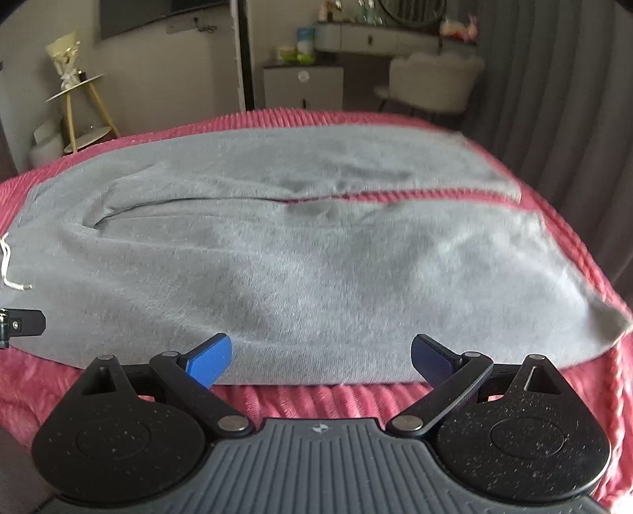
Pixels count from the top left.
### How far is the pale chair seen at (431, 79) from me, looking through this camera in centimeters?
114.6 cm

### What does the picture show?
A black gripper is in front of a pair of grey sweatpants laid out on a bed with a pink cover, with a vanity, a chair and a small side table behind.

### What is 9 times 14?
126

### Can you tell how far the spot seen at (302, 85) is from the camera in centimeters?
137.8 cm

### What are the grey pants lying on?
a pink bed cover

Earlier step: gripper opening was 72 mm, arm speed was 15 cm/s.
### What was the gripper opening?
72 mm

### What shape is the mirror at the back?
round

